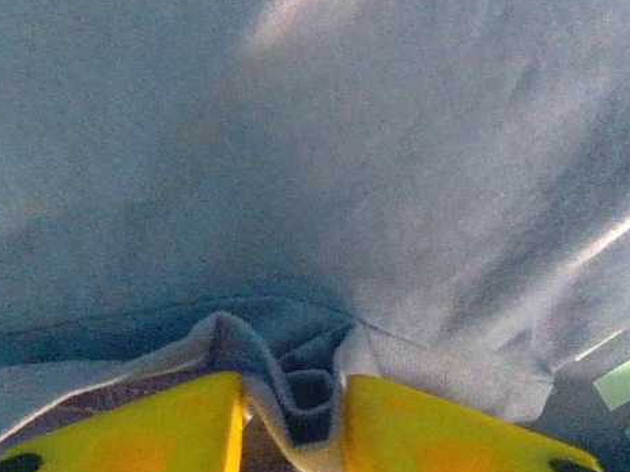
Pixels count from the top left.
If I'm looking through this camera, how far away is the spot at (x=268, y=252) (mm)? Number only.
117
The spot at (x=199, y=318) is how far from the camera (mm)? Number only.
117
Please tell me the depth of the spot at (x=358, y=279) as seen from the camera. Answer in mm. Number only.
116
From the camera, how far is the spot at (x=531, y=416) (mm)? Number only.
129
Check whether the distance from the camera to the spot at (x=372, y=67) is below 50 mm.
no
